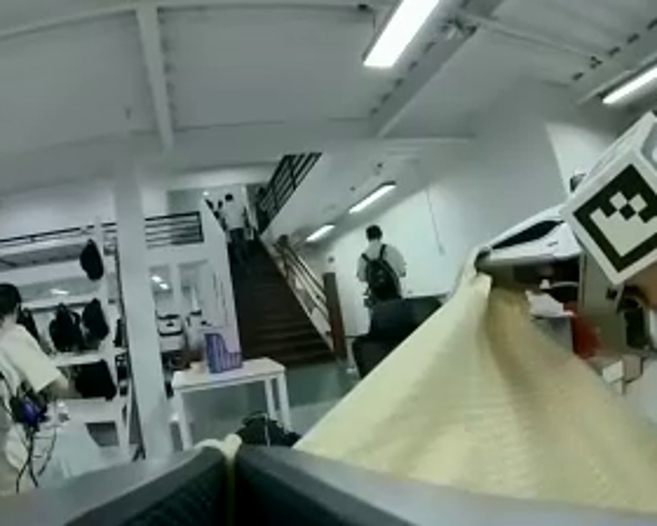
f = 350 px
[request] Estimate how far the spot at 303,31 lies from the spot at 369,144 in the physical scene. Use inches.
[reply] ~64.1 inches.
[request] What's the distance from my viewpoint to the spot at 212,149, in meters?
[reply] ~2.993 meters.
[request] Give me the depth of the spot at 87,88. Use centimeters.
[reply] ~195.1 centimeters.
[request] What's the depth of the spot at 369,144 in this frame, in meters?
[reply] ~3.635 meters.
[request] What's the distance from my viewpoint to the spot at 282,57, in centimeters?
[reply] ~233.4 centimeters.
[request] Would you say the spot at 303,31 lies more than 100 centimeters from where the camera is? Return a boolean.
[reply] True
